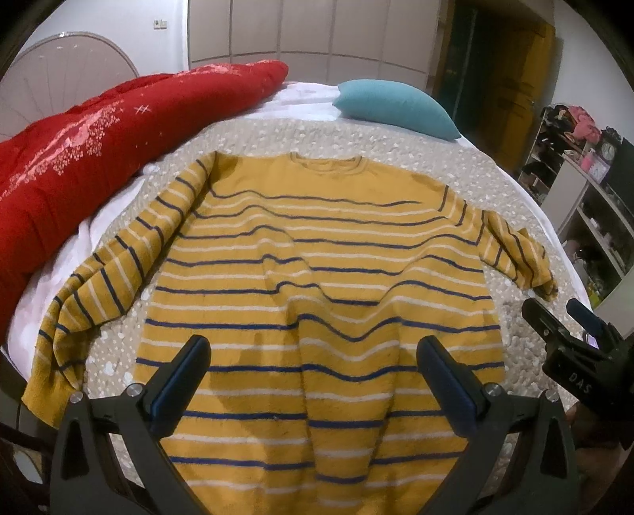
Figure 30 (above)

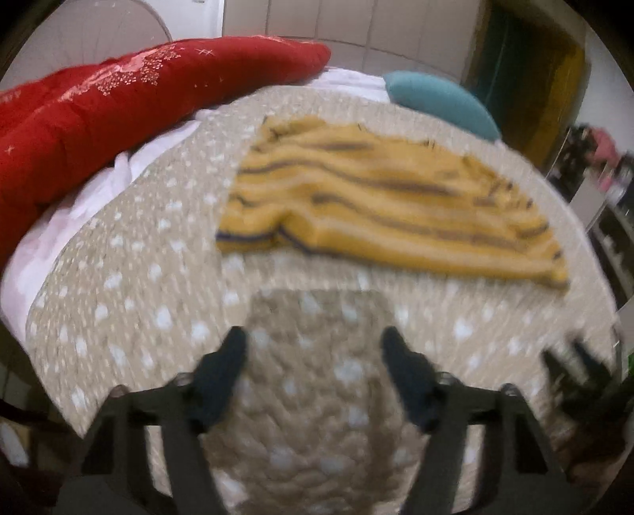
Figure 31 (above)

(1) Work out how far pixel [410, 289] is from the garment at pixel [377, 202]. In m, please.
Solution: 0.075 m
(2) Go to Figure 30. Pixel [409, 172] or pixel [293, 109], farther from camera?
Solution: Pixel [293, 109]
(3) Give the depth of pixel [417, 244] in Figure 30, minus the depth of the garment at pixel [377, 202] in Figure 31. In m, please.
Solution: 0.091 m
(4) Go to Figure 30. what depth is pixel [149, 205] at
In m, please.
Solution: 0.272 m
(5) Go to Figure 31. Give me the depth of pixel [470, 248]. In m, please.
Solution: 0.178 m
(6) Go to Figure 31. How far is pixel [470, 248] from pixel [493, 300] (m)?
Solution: 0.053 m
